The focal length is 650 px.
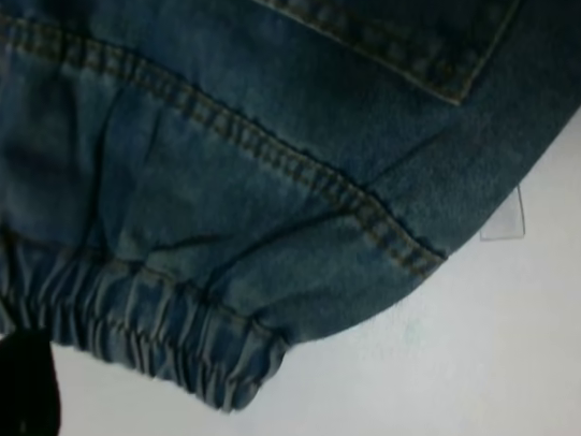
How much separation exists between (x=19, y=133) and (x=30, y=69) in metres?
0.022

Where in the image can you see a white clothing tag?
(504, 217)

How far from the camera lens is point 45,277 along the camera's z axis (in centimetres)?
23.6

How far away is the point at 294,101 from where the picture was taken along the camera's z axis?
0.201 metres

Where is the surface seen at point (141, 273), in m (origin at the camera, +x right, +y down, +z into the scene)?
(-0.052, 0.019, 0.228)

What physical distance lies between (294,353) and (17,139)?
119 millimetres

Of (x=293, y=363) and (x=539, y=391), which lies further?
(x=293, y=363)

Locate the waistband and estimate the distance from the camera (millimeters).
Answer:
(231, 372), 222 millimeters

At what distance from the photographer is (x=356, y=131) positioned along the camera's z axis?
197mm

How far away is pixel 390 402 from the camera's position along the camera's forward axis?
22.2cm

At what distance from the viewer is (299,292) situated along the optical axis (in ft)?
0.682

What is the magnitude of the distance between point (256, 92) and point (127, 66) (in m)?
0.047

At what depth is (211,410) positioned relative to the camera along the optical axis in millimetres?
249

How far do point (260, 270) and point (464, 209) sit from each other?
0.067 metres

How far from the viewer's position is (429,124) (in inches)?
7.42

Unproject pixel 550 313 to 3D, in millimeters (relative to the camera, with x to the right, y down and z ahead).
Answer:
(77, 28, 197)

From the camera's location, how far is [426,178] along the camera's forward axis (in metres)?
0.187

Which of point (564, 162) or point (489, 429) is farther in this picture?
point (489, 429)
